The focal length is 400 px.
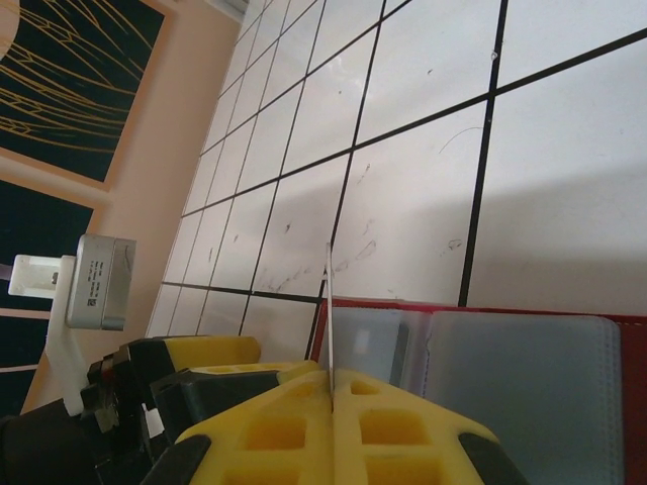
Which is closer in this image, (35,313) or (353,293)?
(353,293)

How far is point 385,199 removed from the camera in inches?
8.54

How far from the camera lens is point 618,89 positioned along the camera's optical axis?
13.3cm

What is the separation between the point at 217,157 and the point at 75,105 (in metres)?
0.259

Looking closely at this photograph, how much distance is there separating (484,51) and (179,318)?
0.401 m

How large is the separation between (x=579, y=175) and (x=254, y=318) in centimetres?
23.1

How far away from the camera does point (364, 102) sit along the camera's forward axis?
0.869 feet

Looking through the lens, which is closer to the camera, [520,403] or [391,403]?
[391,403]

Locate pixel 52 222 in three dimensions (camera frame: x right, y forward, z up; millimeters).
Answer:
(-391, 571, 35)

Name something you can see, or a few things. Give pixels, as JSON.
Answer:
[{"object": "card", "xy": [329, 304]}]

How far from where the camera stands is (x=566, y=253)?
13.1 cm

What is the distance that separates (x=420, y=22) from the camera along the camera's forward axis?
240mm

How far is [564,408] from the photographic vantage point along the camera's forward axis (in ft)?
0.348

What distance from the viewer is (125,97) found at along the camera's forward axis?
631 mm

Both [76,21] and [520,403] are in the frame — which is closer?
[520,403]

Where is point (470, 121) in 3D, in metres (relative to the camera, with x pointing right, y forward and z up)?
(0.068, 0.183, 0.058)

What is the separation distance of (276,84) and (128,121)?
33.2 cm

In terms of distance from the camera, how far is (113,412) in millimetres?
158
